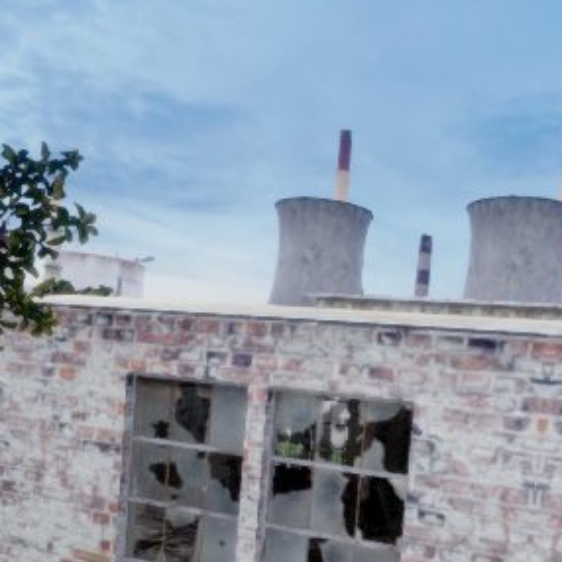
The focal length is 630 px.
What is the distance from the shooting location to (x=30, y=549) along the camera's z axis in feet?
27.7

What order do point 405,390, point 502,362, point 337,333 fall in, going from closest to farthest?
point 502,362 → point 405,390 → point 337,333

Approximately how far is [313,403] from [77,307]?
12.9 meters

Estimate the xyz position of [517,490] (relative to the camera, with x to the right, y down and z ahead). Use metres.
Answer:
(2.23, 1.97, 5.45)

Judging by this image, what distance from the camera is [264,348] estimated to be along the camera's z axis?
710 centimetres

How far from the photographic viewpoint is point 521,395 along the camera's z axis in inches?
220

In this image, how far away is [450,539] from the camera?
569cm

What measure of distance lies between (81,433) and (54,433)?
46 cm

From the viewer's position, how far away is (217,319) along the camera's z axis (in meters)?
7.47

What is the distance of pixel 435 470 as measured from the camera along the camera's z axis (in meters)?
5.89

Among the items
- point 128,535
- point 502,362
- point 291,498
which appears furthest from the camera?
point 291,498

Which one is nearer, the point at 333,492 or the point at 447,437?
the point at 447,437

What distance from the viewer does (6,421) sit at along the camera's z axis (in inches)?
351

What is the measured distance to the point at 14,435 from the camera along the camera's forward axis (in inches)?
347

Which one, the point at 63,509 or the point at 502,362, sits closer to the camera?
the point at 502,362

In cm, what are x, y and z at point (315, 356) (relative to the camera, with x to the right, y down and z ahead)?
(38, 83, 677)

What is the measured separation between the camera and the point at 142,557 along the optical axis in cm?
1341

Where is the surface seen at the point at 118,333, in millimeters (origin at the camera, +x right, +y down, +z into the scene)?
(-1922, 707, 8167)

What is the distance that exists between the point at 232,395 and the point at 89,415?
296 cm

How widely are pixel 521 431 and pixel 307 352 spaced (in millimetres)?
2432

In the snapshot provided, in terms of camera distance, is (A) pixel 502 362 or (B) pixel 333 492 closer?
(A) pixel 502 362

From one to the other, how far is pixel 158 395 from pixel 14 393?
10.2 metres

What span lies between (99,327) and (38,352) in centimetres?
106
